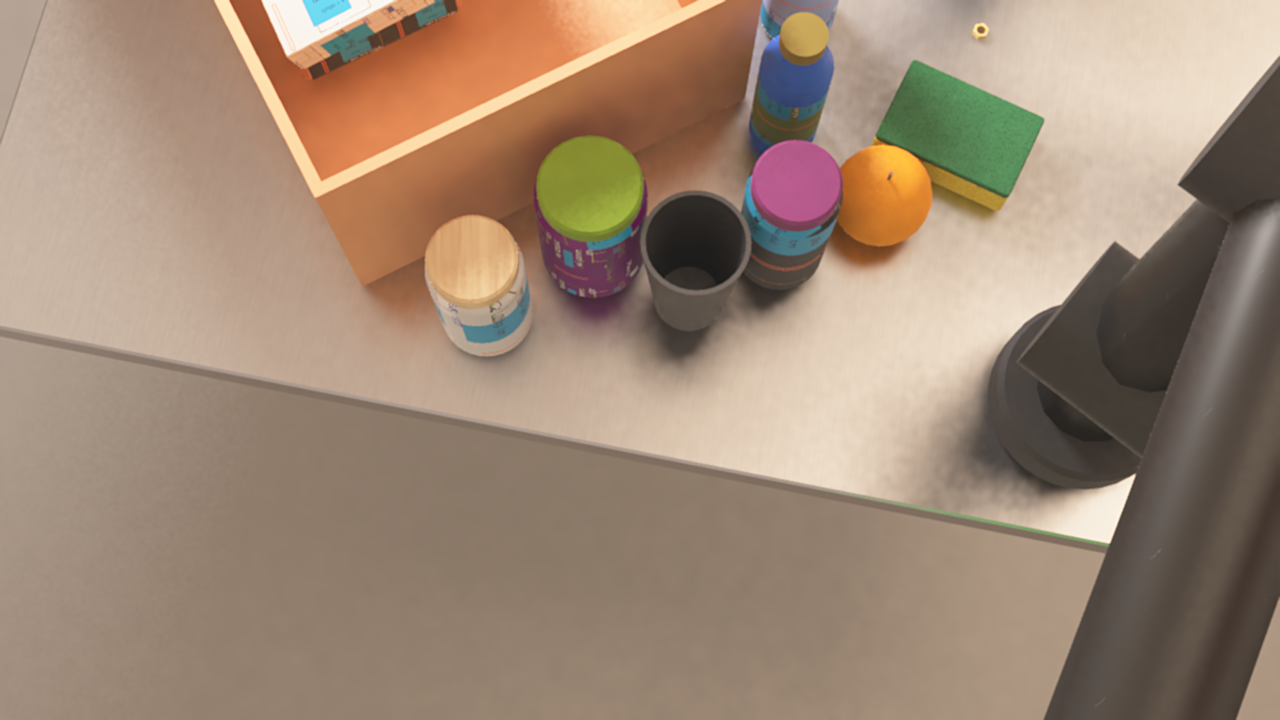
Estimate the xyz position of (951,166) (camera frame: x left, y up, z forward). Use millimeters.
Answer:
(-212, 132, 1074)

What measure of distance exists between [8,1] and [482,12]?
3.796ft

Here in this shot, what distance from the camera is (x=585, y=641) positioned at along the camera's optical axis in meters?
1.826

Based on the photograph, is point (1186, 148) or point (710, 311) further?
point (1186, 148)

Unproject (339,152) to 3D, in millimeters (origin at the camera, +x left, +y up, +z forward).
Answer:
(210, 145, 1103)

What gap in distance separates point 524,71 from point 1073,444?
0.457m

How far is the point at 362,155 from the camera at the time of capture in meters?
1.103

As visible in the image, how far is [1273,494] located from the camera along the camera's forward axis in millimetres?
642

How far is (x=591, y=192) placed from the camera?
967mm

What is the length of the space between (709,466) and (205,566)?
982mm

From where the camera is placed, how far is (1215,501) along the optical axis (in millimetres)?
642

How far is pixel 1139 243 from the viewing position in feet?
3.590

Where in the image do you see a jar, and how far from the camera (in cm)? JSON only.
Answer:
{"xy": [591, 215], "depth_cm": 96.3}

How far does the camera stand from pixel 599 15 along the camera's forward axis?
1132 millimetres

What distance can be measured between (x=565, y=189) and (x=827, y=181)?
0.160 meters

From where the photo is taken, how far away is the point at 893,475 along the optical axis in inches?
41.36

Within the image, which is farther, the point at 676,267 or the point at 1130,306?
the point at 676,267

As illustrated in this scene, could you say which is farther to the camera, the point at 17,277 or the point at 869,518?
the point at 869,518
